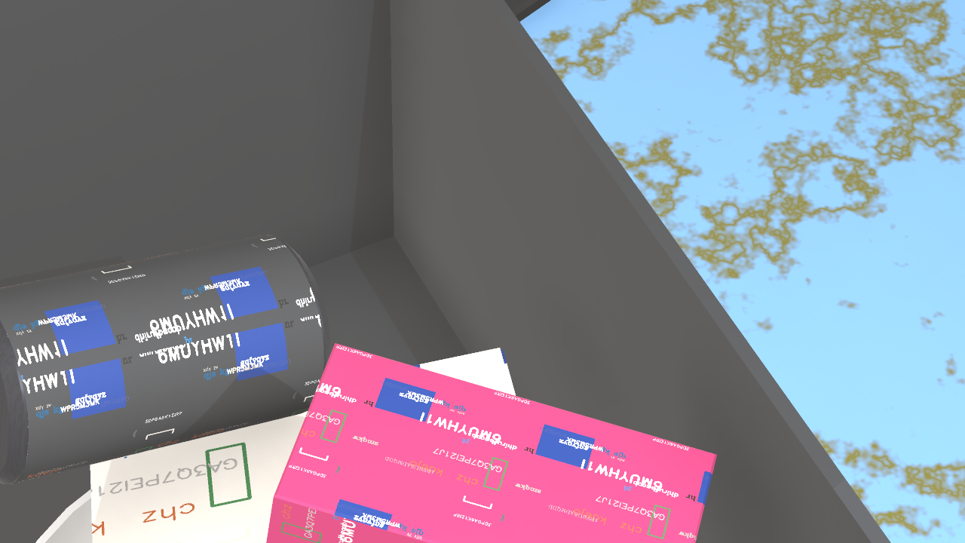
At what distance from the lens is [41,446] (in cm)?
89.8

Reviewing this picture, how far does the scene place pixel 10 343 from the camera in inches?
35.06

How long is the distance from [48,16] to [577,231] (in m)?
0.21

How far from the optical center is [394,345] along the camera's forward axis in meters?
1.13

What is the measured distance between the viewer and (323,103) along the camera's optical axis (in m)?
1.08

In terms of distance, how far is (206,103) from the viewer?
104.7cm

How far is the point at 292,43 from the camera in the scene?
1045 millimetres

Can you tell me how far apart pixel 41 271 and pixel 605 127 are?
0.28m

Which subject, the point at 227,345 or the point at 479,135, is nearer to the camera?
the point at 227,345

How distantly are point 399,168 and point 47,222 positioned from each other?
0.505ft

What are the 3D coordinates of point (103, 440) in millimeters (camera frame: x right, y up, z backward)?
(-128, -57, -913)

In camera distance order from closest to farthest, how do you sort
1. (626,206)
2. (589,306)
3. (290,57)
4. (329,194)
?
(626,206), (589,306), (290,57), (329,194)

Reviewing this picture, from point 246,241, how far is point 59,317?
0.09m

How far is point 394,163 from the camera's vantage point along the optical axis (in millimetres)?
1126

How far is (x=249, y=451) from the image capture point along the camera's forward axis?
3.167 feet

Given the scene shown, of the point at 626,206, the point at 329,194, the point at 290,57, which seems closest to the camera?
the point at 626,206

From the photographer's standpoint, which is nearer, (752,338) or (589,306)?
(589,306)

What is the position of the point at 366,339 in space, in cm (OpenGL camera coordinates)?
(-4.9, -2.9, -112.9)

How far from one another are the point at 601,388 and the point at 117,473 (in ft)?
0.58

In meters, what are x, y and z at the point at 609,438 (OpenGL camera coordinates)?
(0.041, -0.054, -0.868)

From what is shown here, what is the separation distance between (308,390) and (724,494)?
154 mm

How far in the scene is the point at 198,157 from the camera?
106.8 centimetres
